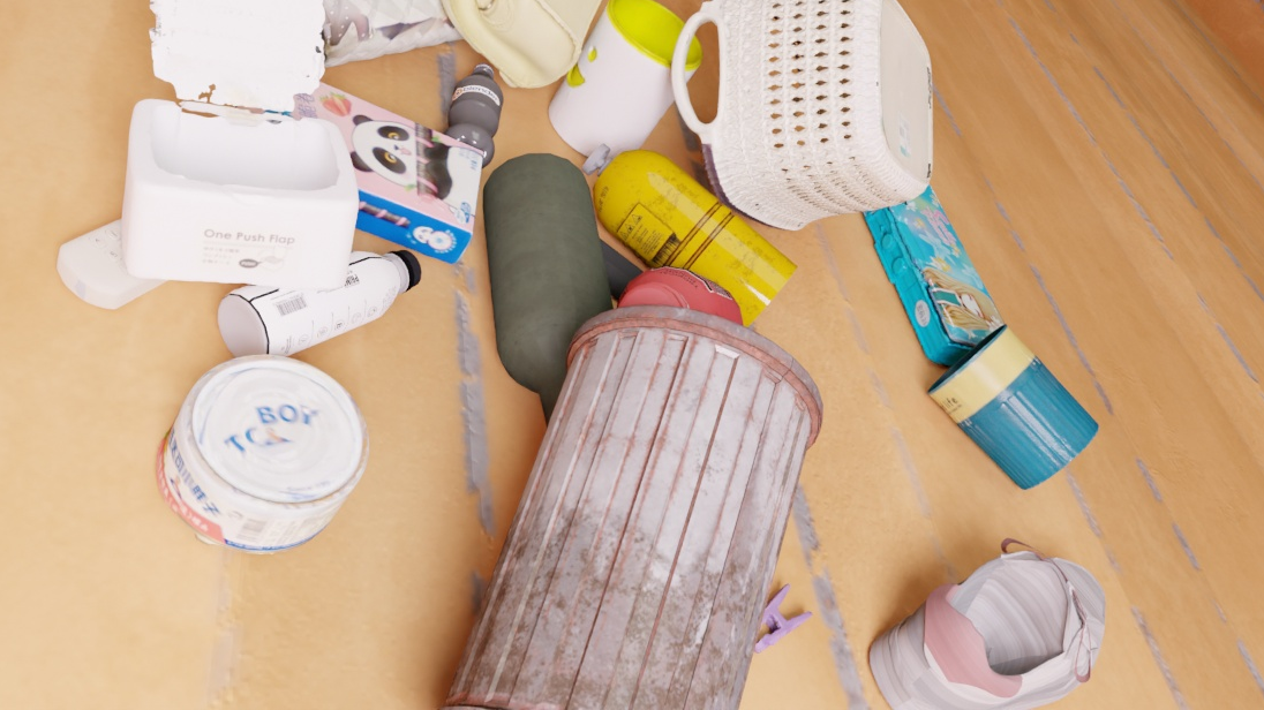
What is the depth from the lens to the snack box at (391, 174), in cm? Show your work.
Opposite edges: (282, 112), (478, 195)
True size across the line of sight ≈ 13.2 cm
Apparent size = √((478 − 282)² + (195 − 112)²) = 213 px
Focal length ≈ 1060 px
Depth = focal length × true size / apparent size = 1060 × 13.2 / 213 = 65.7 cm
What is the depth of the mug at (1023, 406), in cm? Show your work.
Opposite edges: (966, 357), (1066, 467)
True size across the line of sight ≈ 11.9 cm
Apparent size = √((1066 − 966)² + (467 − 357)²) = 149 px
Depth = focal length × true size / apparent size = 1060 × 11.9 / 149 = 84.7 cm
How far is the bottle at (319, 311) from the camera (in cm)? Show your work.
Opposite edges: (220, 334), (420, 273)
True size across the line of sight ≈ 11.3 cm
Apparent size = √((420 − 220)² + (334 − 273)²) = 209 px
Depth = focal length × true size / apparent size = 1060 × 11.3 / 209 = 57.3 cm
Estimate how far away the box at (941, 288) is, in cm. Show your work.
Opposite edges: (893, 205), (966, 356)
True size across the line of sight ≈ 15.3 cm
Apparent size = √((966 − 893)² + (356 − 205)²) = 168 px
Depth = focal length × true size / apparent size = 1060 × 15.3 / 168 = 96.5 cm
